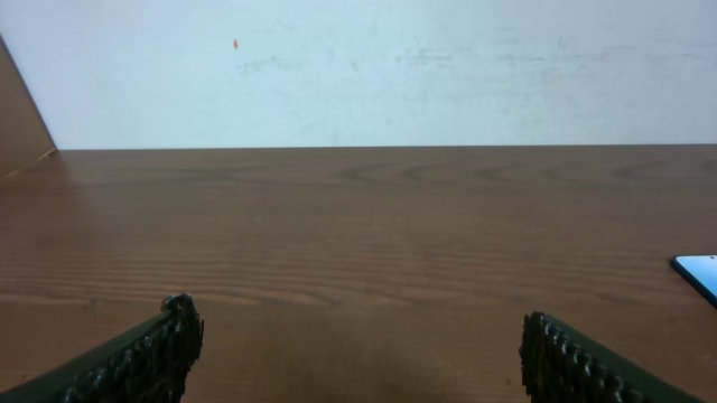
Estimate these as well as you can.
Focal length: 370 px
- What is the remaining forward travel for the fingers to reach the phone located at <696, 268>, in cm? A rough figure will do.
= 21
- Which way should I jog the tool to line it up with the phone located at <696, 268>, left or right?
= right
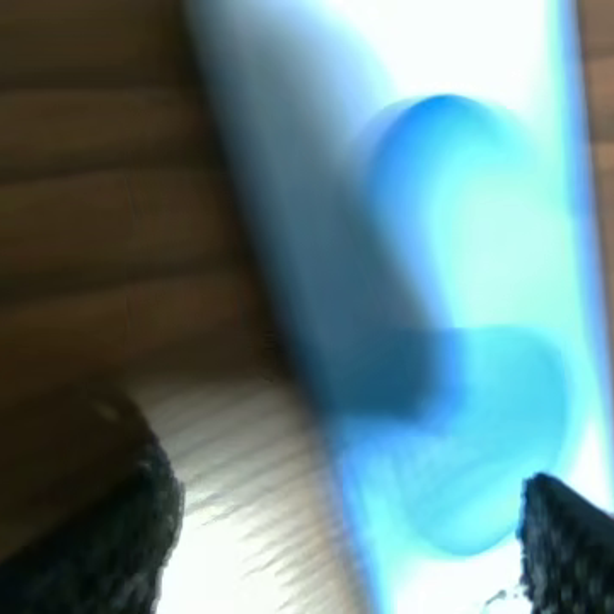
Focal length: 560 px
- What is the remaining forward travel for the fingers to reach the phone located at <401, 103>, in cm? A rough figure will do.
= 4
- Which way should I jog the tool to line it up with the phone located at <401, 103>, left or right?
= right
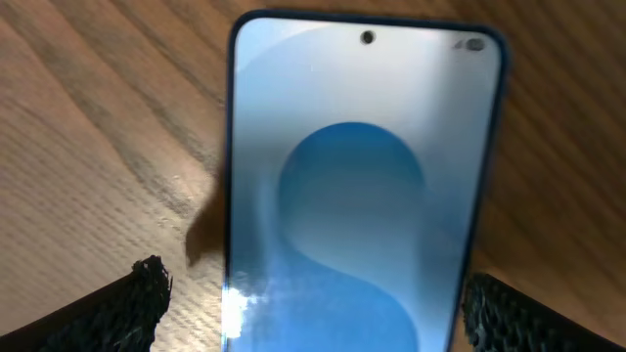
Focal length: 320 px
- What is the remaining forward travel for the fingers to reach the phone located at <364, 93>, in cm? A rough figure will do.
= 2
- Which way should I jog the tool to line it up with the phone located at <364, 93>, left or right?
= right
